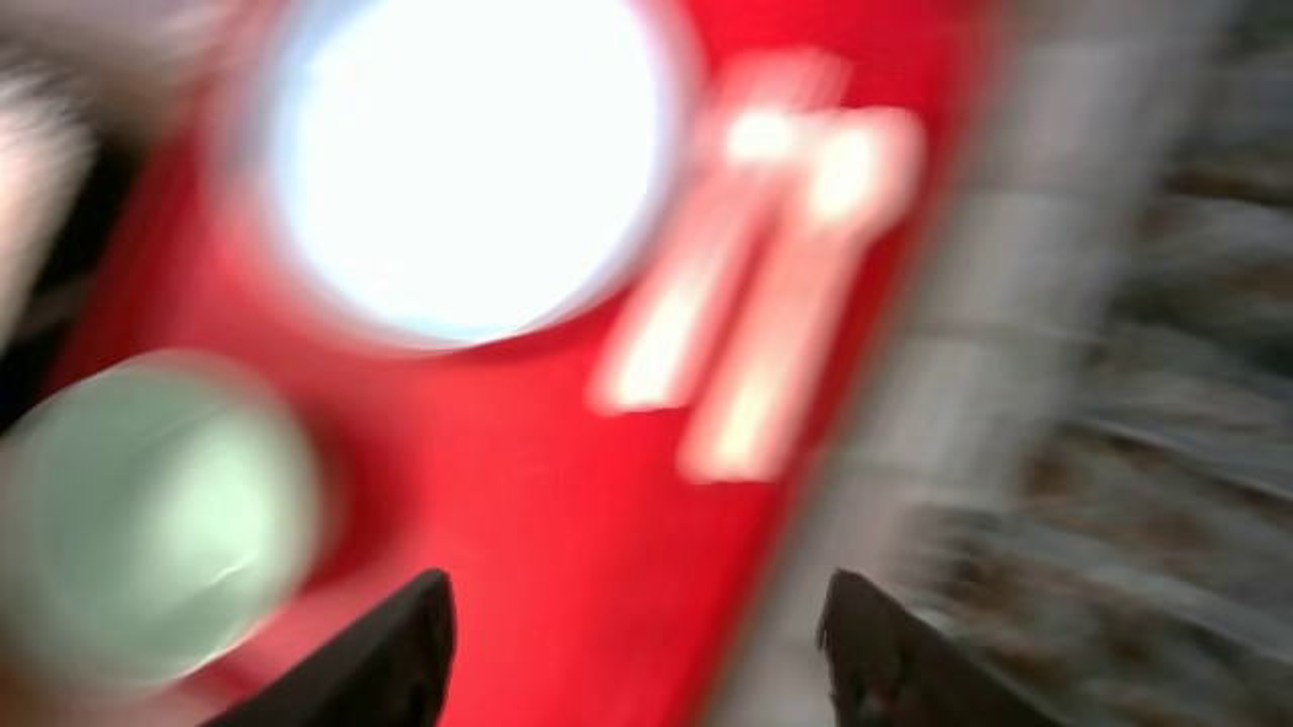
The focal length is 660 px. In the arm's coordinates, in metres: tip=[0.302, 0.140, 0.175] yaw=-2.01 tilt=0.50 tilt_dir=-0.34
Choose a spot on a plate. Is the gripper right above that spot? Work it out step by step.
Plate: at (467, 162)
Going straight down, the gripper lands at: (664, 474)
Gap right in the picture ≈ -0.088 m
Gap up in the picture ≈ 0.135 m
Picture right, in the arm's axes = (cos(yaw), sin(yaw)) = (cos(-2.01), sin(-2.01)) = (-0.425, -0.905)
Picture up, in the arm's axes = (-sin(yaw), cos(yaw)) = (0.905, -0.425)
Move = gap right · picture right + gap up · picture up = -0.088 · (-0.425, -0.905) + 0.135 · (0.905, -0.425) = (0.160, 0.022) m
New position = tip + move = (0.302, 0.140) + (0.160, 0.022) = (0.462, 0.162) m
Distance to move = √(0.160² + 0.022²) = 0.162 m
Lined up (within 0.02 m)? 0.162 ≥ 0.02, so no
